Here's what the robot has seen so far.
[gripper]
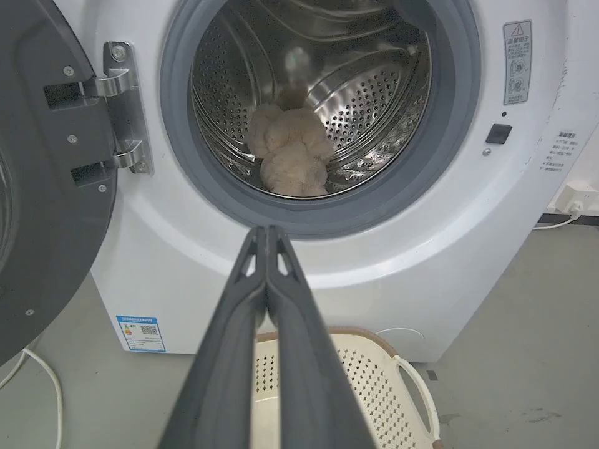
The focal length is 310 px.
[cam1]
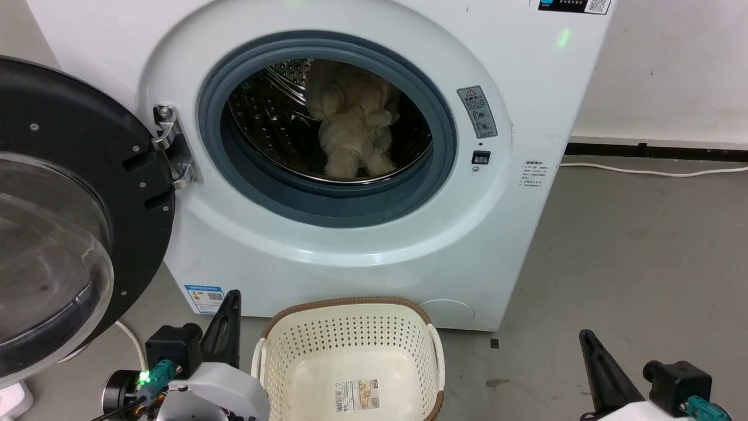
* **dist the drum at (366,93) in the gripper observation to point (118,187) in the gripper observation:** 21.8 inches
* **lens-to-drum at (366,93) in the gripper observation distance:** 26.8 inches
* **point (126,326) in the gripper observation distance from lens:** 19.9 inches
